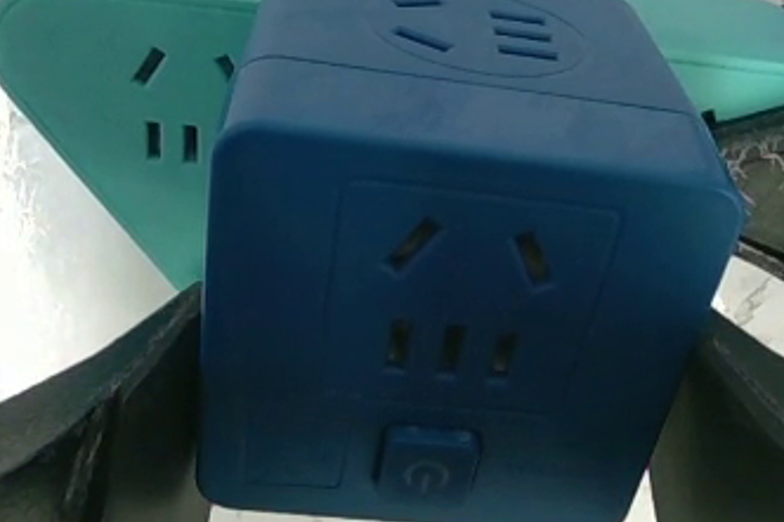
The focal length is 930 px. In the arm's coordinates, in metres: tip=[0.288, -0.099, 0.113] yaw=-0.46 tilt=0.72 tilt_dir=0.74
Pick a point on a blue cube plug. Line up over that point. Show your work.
Blue cube plug: pixel (475, 213)
Spot straight below the gripper: (434, 296)
Offset right in the picture: about -0.009 m, after correcting for the viewing angle (in raw pixels, the point is right of the landing spot)
Offset up in the picture: about 0.025 m
Picture right, in the arm's axes = (cos(yaw), sin(yaw)) = (cos(-0.46), sin(-0.46)) = (0.896, -0.444)
Picture up, in the arm's axes = (-sin(yaw), cos(yaw)) = (0.444, 0.896)
Move = offset right * picture right + offset up * picture up = -0.009 * (0.896, -0.444) + 0.025 * (0.444, 0.896) = (0.003, 0.026) m
Target = tip + move = (0.288, -0.099) + (0.003, 0.026) = (0.291, -0.073) m
Length of the move = sqrt(0.003^2 + 0.026^2) = 0.026 m
Lined up already (within 0.02 m)? 0.026 >= 0.02, so no
